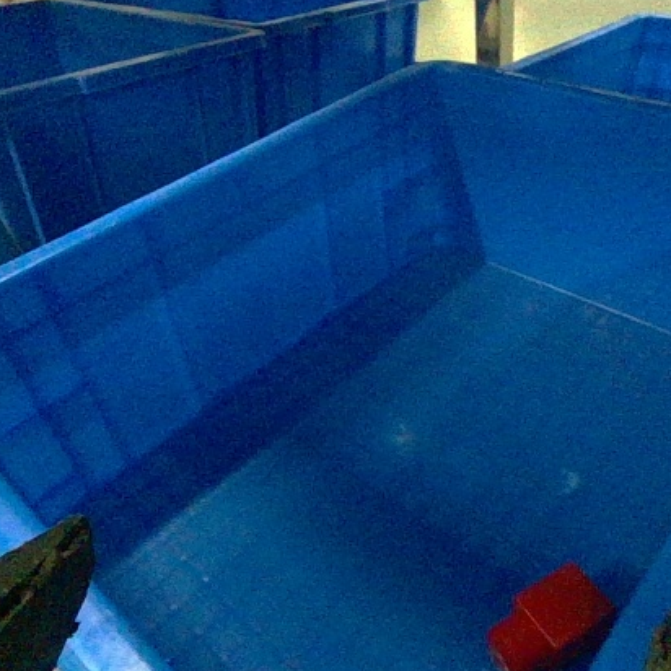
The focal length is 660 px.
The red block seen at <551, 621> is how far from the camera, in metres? 0.311 m
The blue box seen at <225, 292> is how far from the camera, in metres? 0.430 m
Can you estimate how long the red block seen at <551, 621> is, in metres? 0.063 m
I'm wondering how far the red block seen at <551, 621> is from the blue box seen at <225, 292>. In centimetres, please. 27.4 cm
